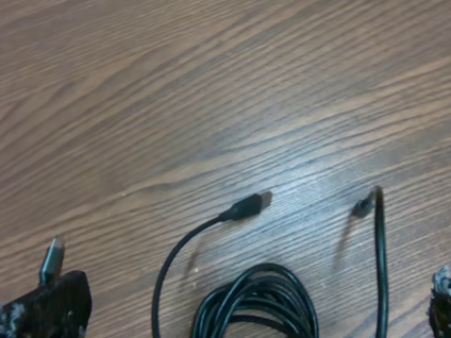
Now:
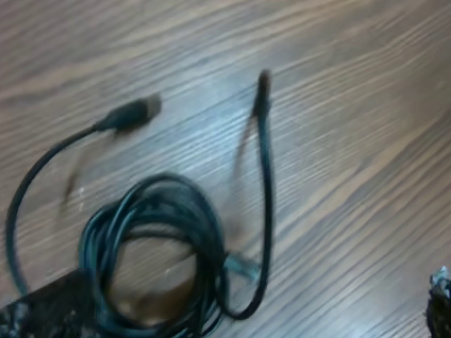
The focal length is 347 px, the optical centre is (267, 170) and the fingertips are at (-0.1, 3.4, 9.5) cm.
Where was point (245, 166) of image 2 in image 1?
[343, 262]
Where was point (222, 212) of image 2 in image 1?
[319, 305]
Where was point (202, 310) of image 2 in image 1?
out of view
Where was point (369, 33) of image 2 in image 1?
out of view
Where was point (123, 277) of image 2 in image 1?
out of view
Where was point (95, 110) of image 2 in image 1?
[215, 200]
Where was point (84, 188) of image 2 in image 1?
[199, 268]
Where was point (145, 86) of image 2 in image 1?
[258, 182]
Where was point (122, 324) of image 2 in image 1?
out of view
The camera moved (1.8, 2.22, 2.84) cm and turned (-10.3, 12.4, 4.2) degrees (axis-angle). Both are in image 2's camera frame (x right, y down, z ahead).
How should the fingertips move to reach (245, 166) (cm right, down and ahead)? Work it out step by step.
In image 1: (343, 262)
Lens distortion: small
With the camera's turn undone = (343, 262) rotated by (10.3, -12.4, -4.2) degrees = (269, 193)
Shift in y = 193 − 166 = 27 px
Pixels from centre = 193 − 170 = 23 px
Depth = (focal length × move down − pixels from centre × move ahead) ÷ shift = (347 × 2.22 − 23 × 2.84) ÷ 27 = (770.34 − 65.32) ÷ 27 = 705.02 ÷ 27 = 26.1 cm
Right of the camera = (x − centre x) × depth ÷ focal length = (245 − 267) × 26.1 ÷ 347 = -1.7 cm
Down from the camera = (y − centre y) × depth ÷ focal length = (166 − 170) × 26.1 ÷ 347 = -0.3 cm
Offset = (right, down, depth) − fingertips = (-1.7, -0.3, 26.1) − (-0.1, 3.4, 9.5) = (-1.6, -3.7, 16.6) cm
Is that point where the fingertips would close? no
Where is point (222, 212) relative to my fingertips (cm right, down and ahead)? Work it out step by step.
In image 1: (319, 305)
Lens distortion: small
With the camera's turn undone = (319, 305) rotated by (10.3, -12.4, -4.2) degrees = (250, 235)
Shift in x = 250 − 222 = 28 px
Pixels from centre = 250 − 267 = -17 px
Depth = (focal length × move right − pixels from centre × move ahead) ÷ shift = (347 × 1.8 − (-17) × 2.84) ÷ 28 = (624.6 − (-48.28)) ÷ 28 = 672.88 ÷ 28 = 24.0 cm
Right of the camera = (x − centre x) × depth ÷ focal length = (222 − 267) × 24.0 ÷ 347 = -3.1 cm
Down from the camera = (y − centre y) × depth ÷ focal length = (212 − 170) × 24.0 ÷ 347 = 2.9 cm
Offset = (right, down, depth) − fingertips = (-3.1, 2.9, 24.0) − (-0.1, 3.4, 9.5) = (-3.0, -0.5, 14.5) cm
Is that point where the fingertips would close? no
